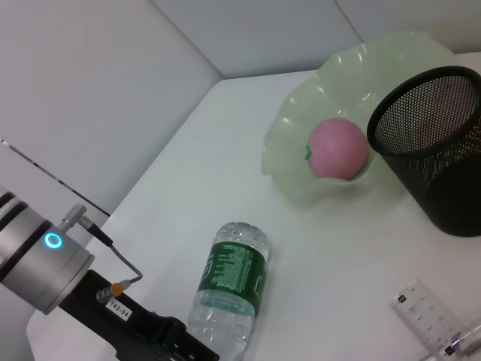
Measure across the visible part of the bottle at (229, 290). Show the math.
True size ≈ 6.1 cm
Edges: (200, 282), (260, 300)
Size in the image = √((260 - 200)² + (300 - 282)²) = 63 px
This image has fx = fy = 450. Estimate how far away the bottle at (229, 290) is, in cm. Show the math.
Depth = focal length × true size / size in the image = 450 × 6.1 / 63 = 43.6 cm
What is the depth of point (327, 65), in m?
0.558
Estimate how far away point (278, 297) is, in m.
0.446
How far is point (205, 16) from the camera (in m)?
0.774
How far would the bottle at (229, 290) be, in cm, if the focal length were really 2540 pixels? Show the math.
Depth = focal length × true size / size in the image = 2540 × 6.1 / 63 = 245.9 cm
